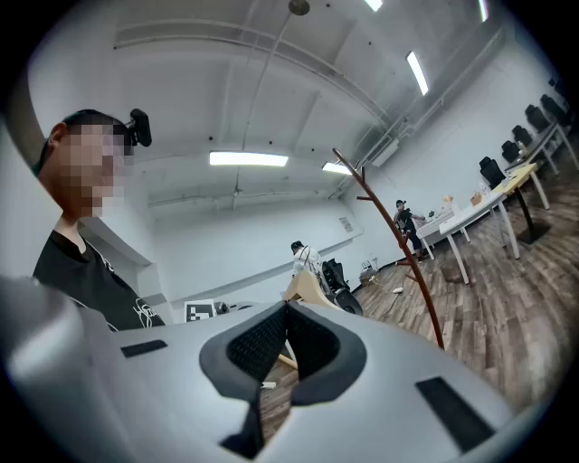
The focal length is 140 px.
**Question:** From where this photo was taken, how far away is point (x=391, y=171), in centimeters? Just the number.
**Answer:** 335.6

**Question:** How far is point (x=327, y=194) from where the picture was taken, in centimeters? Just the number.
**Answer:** 434.4

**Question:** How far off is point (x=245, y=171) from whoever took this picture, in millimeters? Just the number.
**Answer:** 2538

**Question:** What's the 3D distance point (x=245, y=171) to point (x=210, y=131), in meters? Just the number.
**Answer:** 1.016

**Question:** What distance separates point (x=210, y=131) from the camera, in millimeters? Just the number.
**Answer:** 1624

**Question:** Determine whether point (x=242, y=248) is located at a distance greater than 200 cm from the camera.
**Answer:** Yes.

